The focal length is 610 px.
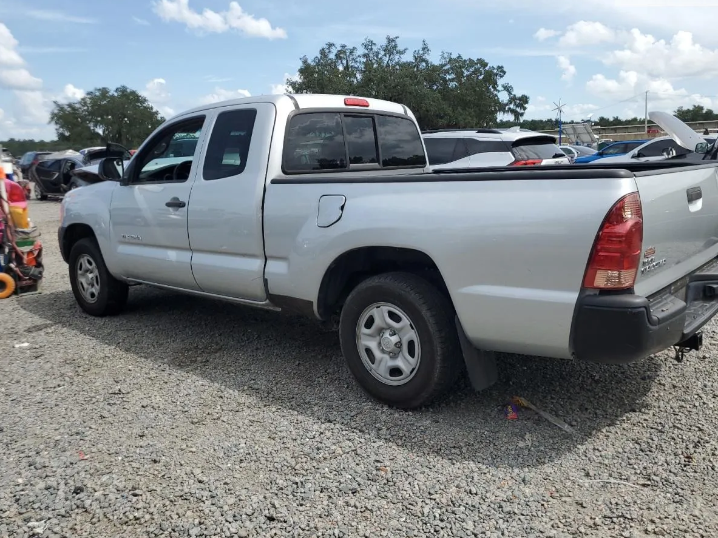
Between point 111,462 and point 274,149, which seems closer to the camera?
point 111,462

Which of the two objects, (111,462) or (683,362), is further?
(683,362)

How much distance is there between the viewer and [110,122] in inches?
2485

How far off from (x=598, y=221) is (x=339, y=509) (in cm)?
177

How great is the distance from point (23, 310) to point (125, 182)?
7.45ft

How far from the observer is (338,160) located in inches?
184

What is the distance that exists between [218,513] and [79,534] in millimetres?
600

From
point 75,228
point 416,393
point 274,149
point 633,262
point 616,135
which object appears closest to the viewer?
point 633,262

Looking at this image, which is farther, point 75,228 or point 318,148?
point 75,228

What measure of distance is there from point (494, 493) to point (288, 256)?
201cm

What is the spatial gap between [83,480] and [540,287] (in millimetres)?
2503

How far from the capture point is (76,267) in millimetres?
6296

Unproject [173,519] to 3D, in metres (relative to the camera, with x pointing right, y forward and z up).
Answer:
(-0.84, 2.76, -1.14)

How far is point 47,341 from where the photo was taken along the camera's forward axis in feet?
18.0

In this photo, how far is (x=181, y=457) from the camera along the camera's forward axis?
3.31 metres

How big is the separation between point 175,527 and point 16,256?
584cm

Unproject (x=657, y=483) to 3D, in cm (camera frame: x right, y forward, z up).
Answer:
(142, 286, -102)

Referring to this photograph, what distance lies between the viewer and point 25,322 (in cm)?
613

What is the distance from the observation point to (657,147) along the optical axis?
15.1m

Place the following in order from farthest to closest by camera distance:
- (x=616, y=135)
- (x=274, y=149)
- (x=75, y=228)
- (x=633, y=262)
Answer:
1. (x=616, y=135)
2. (x=75, y=228)
3. (x=274, y=149)
4. (x=633, y=262)

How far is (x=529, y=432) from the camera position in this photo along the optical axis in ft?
11.3

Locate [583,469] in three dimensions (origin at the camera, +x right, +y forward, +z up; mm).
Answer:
(1123, 3017, -1004)

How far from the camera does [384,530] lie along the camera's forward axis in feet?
8.64
